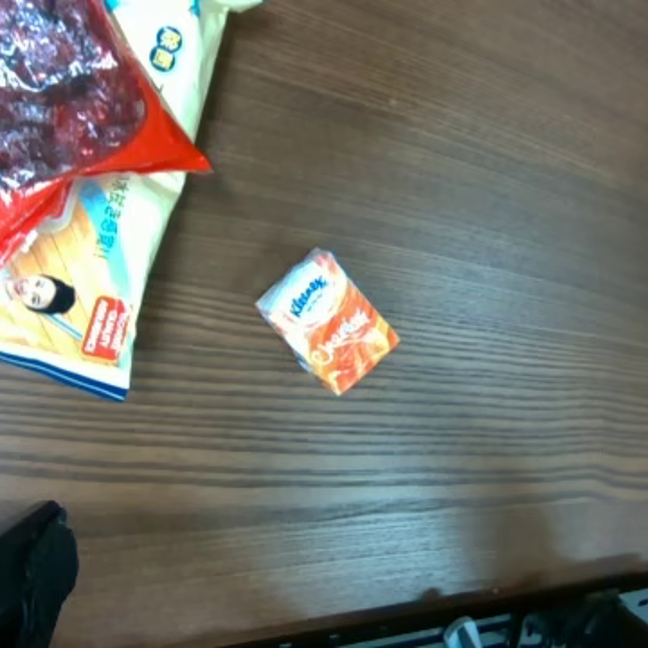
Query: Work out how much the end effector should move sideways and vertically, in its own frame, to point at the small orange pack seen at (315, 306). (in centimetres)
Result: Shift 2.6 centimetres to the left and 6.2 centimetres down.
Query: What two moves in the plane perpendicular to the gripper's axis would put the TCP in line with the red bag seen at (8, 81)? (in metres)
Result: To line the gripper up with the red bag seen at (8, 81) in its own frame, it should move 0.135 metres to the left and 0.059 metres up.
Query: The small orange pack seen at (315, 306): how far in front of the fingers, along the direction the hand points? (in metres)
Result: 0.227 metres.
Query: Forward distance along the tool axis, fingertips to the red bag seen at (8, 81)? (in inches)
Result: 6.7 inches more.
